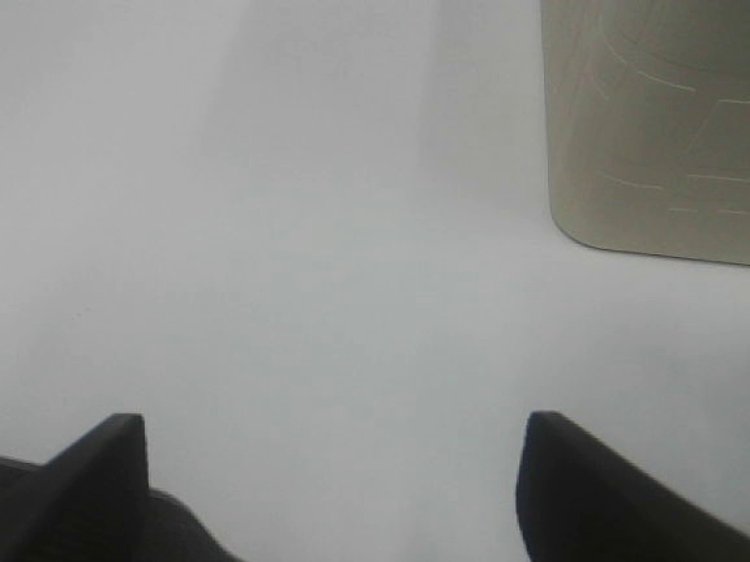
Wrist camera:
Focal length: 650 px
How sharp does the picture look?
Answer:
It's rather soft, with the dark shapes along the bottom edge looking blurry.
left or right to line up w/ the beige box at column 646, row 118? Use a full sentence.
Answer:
To line up with the beige box at column 646, row 118, the gripper must shift right.
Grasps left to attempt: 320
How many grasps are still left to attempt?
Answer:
320 grasps
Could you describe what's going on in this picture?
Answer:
A mostly bare, pale surface fills the view, with a beige object with rounded corners and moulded lines partly visible at the upper right. Two dark gripper fingers poke in along the bottom edge, and they don't appear to be holding anything.
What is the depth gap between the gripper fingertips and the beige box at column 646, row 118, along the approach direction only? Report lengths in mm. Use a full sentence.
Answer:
The forward offset of the beige box at column 646, row 118 from the gripper's fingertips along the approach axis is 218 mm.
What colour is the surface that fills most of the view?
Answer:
Pale grey, almost white.
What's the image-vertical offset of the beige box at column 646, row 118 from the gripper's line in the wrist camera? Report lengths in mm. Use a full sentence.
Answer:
In end-effector coordinates, the vertical delta from the gripper's pointing axis to the beige box at column 646, row 118 is 37 mm up.
